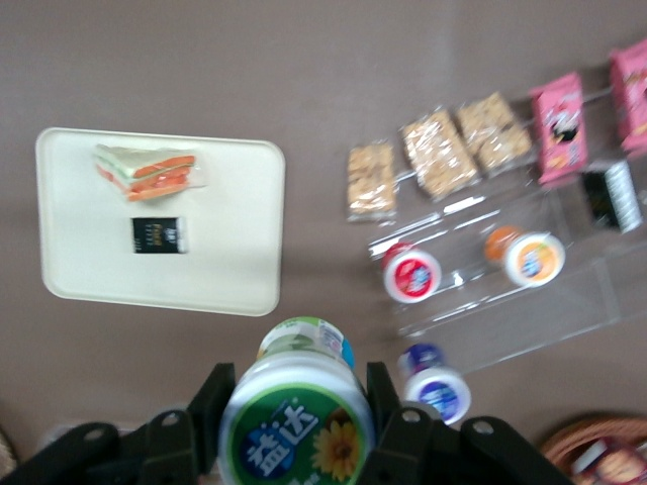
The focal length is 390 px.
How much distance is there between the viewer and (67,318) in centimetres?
63.5

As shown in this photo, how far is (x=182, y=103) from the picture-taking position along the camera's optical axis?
566mm

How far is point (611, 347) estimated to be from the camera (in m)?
0.588

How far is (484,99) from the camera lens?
532 mm

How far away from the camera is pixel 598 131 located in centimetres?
53.6

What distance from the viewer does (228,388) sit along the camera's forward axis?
136mm

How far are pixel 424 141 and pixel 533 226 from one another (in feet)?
0.680

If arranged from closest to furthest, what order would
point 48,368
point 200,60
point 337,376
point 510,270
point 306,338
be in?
point 337,376 → point 306,338 → point 510,270 → point 200,60 → point 48,368

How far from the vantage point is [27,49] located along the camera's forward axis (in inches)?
22.34

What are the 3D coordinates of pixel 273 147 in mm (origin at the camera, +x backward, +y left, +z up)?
(-566, 79, 140)

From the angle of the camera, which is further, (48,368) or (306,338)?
(48,368)

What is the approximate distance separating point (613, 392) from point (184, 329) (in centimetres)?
68.1

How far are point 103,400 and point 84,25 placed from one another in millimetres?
591

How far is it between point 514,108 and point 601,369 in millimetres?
419

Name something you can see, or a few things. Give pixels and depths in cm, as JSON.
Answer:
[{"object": "green gum", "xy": [297, 420], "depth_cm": 12.4}]

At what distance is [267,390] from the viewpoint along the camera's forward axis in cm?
12.3

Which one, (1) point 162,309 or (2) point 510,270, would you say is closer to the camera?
(2) point 510,270

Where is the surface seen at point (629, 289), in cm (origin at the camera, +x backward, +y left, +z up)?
(-57.2, -44.7, -6.9)
